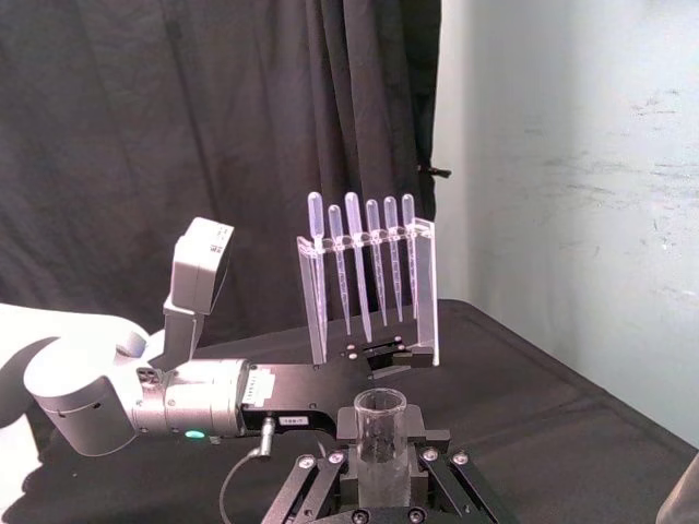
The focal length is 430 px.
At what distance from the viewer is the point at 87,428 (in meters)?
0.302

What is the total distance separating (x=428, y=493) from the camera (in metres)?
0.144

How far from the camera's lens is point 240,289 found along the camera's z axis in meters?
1.173

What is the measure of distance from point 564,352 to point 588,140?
449 mm

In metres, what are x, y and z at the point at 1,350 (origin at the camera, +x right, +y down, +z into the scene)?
(-0.262, 0.061, 0.316)

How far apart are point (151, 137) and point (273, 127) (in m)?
0.295

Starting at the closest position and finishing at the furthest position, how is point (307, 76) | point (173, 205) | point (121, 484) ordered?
point (121, 484)
point (307, 76)
point (173, 205)

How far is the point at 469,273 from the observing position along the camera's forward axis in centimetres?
128.3

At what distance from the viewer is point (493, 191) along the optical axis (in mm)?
1081

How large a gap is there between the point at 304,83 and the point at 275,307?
1.915ft

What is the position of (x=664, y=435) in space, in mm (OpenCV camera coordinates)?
(293, 157, 402)

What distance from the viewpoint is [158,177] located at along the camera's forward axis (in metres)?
1.064

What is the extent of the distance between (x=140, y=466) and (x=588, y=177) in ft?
2.690

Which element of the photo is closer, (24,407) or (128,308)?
(24,407)

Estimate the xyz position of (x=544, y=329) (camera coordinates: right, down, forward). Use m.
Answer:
(0.439, 0.139, 0.988)

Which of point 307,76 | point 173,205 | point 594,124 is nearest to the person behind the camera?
point 594,124

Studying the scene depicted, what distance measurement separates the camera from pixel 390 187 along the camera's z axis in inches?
33.23

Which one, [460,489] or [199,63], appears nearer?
[460,489]

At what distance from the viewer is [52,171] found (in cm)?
102.6

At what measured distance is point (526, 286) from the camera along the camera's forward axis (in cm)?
102.0

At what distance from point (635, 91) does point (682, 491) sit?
1.977 feet

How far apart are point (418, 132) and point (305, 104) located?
0.283 metres
